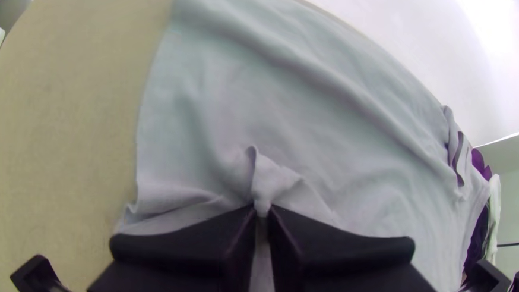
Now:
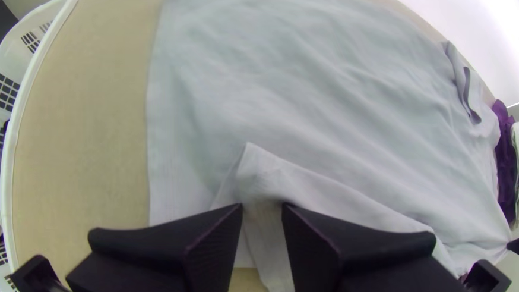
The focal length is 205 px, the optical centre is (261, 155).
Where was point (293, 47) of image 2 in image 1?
[187, 172]
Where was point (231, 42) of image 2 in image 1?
[103, 166]
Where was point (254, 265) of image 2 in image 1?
out of view
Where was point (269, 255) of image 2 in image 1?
out of view
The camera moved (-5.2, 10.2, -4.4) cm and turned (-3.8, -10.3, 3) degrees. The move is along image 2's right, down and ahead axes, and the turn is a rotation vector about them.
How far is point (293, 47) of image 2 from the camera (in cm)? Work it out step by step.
In image 1: (187, 172)
Lens distortion: too large to triangulate
Estimated depth: about 16.6 cm
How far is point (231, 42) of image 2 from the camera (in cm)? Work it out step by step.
In image 1: (103, 166)
Lens distortion: too large to triangulate
Estimated depth: about 15.8 cm
